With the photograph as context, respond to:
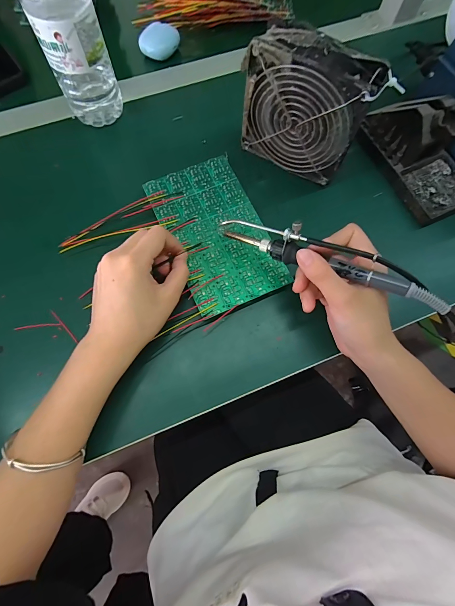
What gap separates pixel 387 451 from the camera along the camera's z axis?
39.0 cm

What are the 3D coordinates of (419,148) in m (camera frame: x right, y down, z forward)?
(0.212, -0.170, 0.332)

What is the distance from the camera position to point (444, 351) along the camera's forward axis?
106.9 cm

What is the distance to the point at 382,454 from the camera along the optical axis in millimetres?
383

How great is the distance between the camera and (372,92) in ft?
0.829

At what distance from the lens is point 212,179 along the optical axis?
1.135 feet

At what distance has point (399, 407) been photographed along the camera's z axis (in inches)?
11.52

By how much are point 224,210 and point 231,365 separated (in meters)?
0.169

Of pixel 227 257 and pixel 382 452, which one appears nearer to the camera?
pixel 227 257

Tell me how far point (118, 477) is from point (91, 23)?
40.33 inches

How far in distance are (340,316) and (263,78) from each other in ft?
0.771

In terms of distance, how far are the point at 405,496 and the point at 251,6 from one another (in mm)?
620

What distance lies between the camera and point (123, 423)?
0.278m

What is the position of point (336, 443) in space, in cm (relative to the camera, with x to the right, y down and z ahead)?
(14.3, 18.4, 39.4)

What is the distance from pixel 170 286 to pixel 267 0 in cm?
43.2

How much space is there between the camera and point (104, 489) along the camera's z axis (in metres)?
0.883

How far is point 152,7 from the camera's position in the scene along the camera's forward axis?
1.489ft

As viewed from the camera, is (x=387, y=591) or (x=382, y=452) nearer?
(x=387, y=591)

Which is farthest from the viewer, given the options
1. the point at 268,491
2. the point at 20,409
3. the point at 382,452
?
the point at 382,452

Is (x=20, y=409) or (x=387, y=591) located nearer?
(x=387, y=591)

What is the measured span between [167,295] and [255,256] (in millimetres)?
105

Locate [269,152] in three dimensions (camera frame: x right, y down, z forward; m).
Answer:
(0.050, -0.179, 0.360)

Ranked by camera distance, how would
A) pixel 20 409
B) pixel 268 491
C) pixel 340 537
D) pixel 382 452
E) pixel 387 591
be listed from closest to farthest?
pixel 387 591
pixel 340 537
pixel 20 409
pixel 268 491
pixel 382 452
